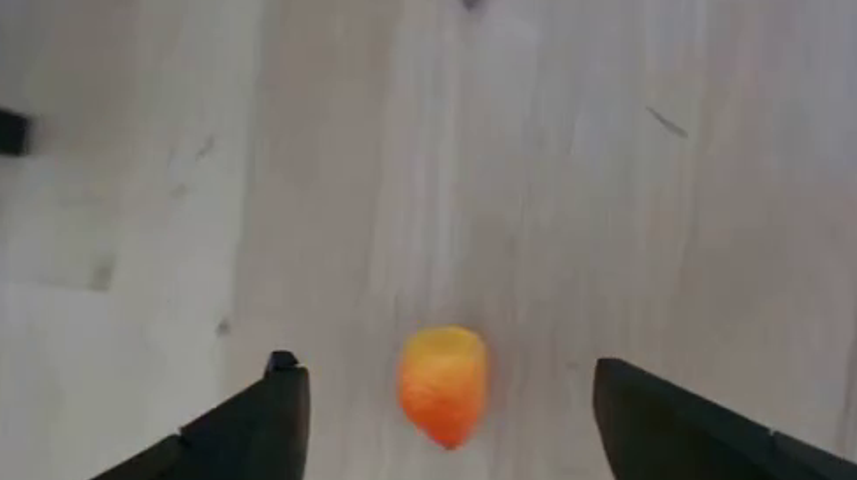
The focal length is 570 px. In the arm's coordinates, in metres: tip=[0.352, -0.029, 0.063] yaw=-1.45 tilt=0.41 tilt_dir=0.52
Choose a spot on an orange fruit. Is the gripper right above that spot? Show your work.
Orange fruit: at (446, 350)
Going straight down, the gripper lands at: (462, 354)
Gap right in the picture ≈ -0.005 m
Gap up in the picture ≈ 0.001 m
Picture right, in the arm's axes = (cos(yaw), sin(yaw)) = (cos(-1.45), sin(-1.45)) = (0.121, -0.993)
Picture up, in the arm's axes = (-sin(yaw), cos(yaw)) = (0.993, 0.121)
Move = gap right · picture right + gap up · picture up = -0.005 · (0.121, -0.993) + 0.001 · (0.993, 0.121) = (0.000, 0.005) m
Goal = tip + move = (0.352, -0.029) + (0.000, 0.005) = (0.352, -0.024) m
Length of the move = √(0.000² + 0.005²) = 0.005 m
Lined up (within 0.02 m)? 0.005 < 0.02, so yes
